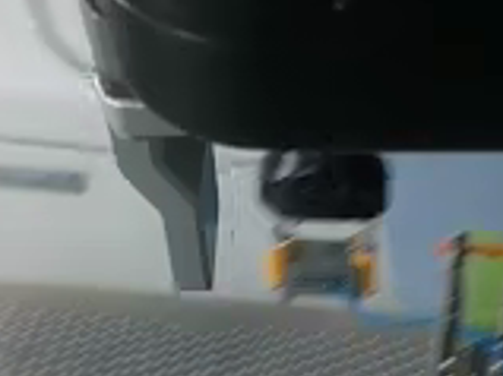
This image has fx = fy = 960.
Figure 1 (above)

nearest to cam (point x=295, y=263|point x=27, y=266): point x=295, y=263
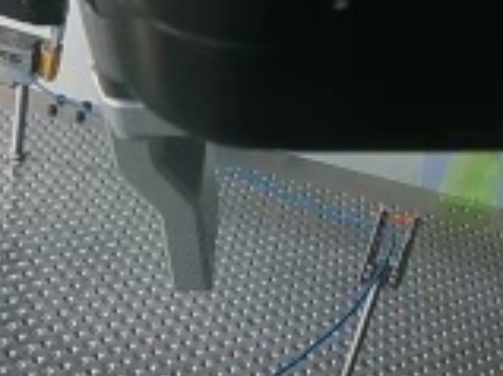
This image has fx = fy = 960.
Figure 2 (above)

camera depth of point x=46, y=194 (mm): 909
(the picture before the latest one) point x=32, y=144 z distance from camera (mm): 1162
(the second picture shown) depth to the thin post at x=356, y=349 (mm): 728
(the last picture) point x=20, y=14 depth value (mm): 832
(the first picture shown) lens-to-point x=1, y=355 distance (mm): 599
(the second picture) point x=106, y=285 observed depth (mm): 806
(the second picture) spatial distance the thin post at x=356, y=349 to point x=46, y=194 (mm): 346
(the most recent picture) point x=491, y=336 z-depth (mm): 863
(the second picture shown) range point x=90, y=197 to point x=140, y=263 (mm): 111
